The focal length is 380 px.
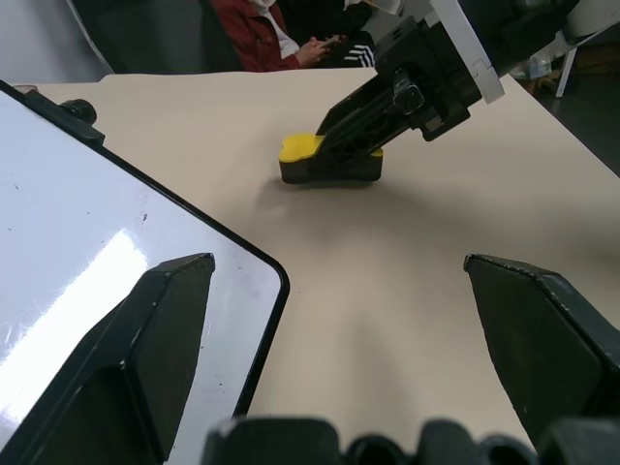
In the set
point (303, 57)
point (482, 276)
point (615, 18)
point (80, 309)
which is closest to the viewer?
point (482, 276)

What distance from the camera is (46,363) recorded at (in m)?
0.113

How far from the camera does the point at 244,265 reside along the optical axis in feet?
0.584

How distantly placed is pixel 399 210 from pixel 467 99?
0.079 m

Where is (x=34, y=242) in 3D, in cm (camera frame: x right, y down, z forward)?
(-9.5, 0.3, 13.1)

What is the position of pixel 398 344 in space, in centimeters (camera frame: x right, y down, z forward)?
(4.1, 4.9, 17.0)

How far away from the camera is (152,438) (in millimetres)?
65

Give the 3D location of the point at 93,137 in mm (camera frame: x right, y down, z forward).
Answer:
(-97, -44, 172)

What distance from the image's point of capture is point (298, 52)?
127.0 cm

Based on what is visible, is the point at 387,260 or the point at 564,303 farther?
the point at 387,260

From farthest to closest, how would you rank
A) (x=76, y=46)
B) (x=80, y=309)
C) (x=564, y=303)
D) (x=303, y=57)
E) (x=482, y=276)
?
(x=303, y=57) → (x=76, y=46) → (x=80, y=309) → (x=482, y=276) → (x=564, y=303)

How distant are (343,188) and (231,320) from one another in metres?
0.145

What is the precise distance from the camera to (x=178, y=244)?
164mm

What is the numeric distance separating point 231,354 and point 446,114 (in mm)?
161

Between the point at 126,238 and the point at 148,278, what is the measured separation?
0.287 feet

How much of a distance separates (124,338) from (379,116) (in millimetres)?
181

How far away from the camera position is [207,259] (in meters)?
0.100

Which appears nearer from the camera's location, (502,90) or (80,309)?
(80,309)

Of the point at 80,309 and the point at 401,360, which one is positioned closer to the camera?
the point at 80,309

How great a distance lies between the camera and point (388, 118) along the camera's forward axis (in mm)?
211

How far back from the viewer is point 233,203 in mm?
265

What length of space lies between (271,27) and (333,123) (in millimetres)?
1072

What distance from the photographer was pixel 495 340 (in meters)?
0.087
